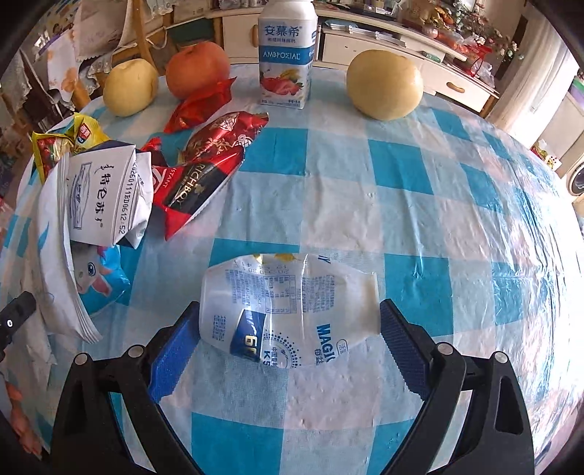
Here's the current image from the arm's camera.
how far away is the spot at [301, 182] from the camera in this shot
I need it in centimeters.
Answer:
16.0 centimeters.
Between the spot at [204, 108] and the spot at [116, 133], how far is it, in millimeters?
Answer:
140 millimeters.
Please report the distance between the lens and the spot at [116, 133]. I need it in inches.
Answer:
7.5 inches.
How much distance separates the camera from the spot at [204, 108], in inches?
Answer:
6.7 inches.
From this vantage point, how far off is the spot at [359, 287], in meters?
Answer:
0.106 meters.
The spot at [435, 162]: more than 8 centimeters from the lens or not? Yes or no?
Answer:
Yes.
